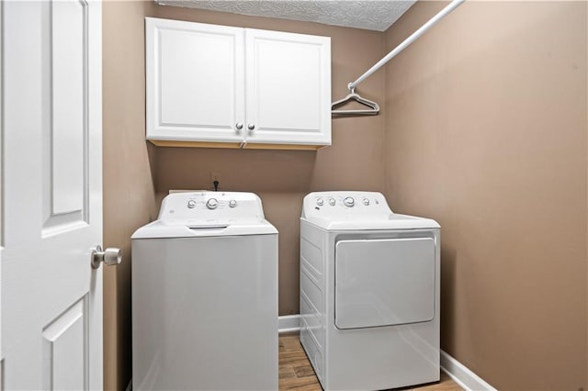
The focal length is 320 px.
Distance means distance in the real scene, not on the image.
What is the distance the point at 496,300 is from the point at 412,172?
974 millimetres

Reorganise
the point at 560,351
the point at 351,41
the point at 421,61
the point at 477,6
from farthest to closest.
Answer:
the point at 351,41 > the point at 421,61 > the point at 477,6 > the point at 560,351

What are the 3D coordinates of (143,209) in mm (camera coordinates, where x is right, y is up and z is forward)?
(-877, -83, 1859)

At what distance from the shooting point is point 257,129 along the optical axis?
6.70 ft

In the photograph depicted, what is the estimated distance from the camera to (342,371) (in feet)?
5.41

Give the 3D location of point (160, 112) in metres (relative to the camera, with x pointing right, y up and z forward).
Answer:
(-0.79, 0.49, 1.88)

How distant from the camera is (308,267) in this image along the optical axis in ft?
6.91

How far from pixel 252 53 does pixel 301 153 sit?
798 mm

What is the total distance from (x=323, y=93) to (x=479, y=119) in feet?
3.10

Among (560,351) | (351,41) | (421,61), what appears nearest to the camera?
(560,351)

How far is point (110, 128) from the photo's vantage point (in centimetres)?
127

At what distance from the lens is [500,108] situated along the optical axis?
1.53 metres

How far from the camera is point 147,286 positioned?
4.70 ft

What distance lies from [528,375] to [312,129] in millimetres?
1680

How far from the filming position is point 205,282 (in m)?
1.48

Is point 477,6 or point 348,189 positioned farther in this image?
point 348,189

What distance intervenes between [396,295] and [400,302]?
0.05 metres

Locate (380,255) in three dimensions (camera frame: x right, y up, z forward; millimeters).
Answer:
(452, -314, 1659)

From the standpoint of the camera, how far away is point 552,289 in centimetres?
128

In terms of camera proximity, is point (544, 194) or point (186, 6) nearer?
point (544, 194)

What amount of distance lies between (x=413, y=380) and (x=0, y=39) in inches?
81.3

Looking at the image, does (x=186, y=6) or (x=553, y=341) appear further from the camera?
(x=186, y=6)

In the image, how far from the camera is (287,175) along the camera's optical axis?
244 cm
